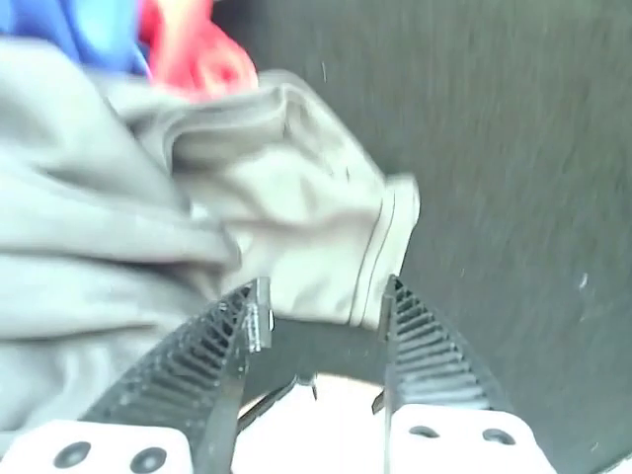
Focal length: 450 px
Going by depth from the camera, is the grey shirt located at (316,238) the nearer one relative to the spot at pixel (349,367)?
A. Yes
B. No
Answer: A. Yes
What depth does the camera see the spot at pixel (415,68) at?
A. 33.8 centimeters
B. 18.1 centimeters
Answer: B. 18.1 centimeters
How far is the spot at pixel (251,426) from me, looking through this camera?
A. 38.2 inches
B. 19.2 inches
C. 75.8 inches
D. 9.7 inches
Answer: D. 9.7 inches
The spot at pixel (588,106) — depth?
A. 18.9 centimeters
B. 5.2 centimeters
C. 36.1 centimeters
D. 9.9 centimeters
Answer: A. 18.9 centimeters
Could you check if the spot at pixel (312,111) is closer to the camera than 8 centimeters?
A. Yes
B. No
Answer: B. No
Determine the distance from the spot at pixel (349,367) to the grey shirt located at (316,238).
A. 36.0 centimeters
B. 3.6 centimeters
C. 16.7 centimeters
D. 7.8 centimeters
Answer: D. 7.8 centimeters
